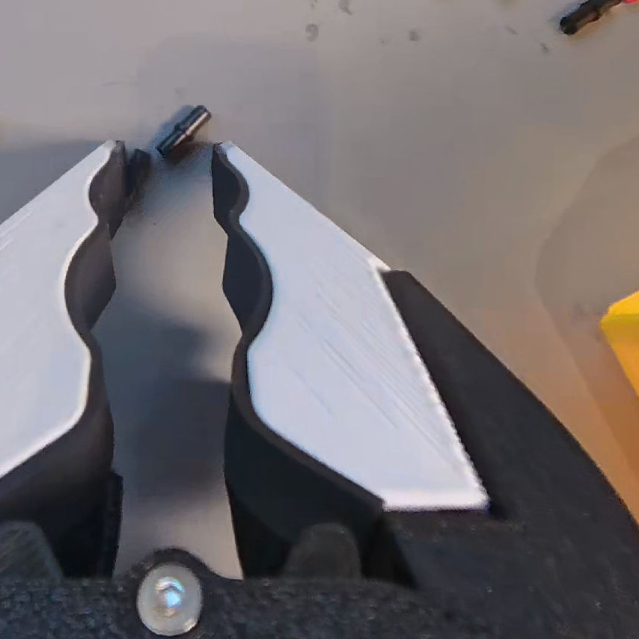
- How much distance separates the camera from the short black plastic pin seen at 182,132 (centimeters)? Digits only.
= 14.1
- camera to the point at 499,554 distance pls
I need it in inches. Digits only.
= 2.8
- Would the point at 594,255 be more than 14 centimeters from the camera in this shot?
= yes
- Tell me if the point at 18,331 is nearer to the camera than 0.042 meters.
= no
